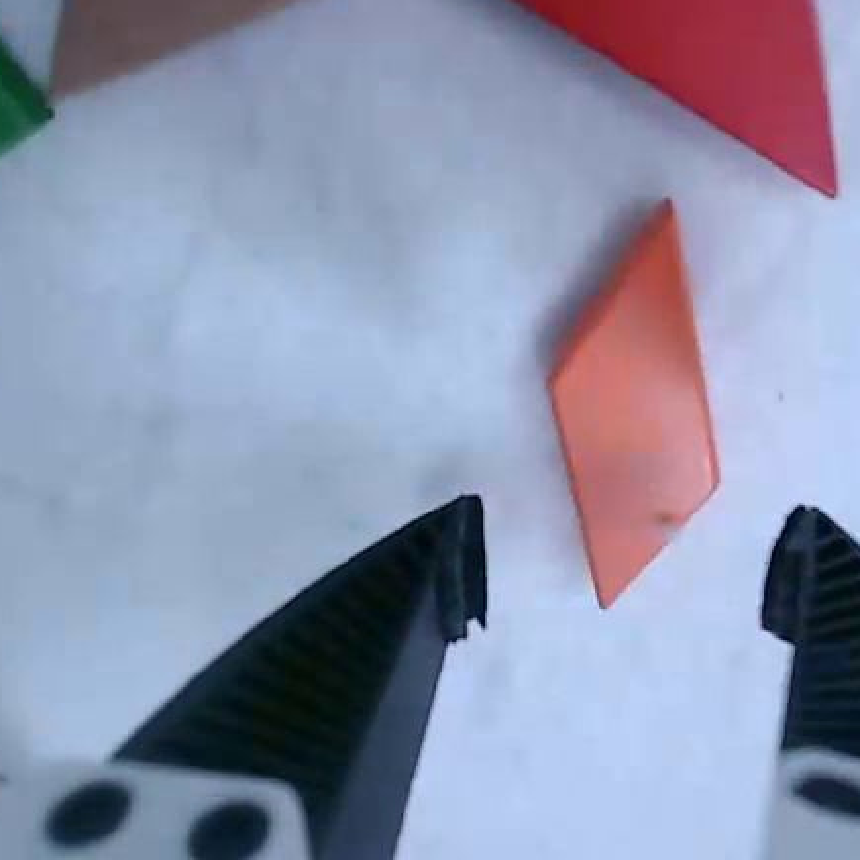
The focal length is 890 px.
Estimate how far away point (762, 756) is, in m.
0.206
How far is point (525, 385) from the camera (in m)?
0.161
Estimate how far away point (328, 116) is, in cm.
13.9
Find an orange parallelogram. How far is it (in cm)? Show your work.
Position in the image: (637, 411)
Edges: (553, 418), (706, 391)
Span in pixels = √((706 − 553)² + (418 − 391)²) = 155 px
Actual span ≈ 2.8 cm
Distance from the camera = focal length × actual span ÷ span in pixels = 890 × 2.8 ÷ 155 = 16.1 cm
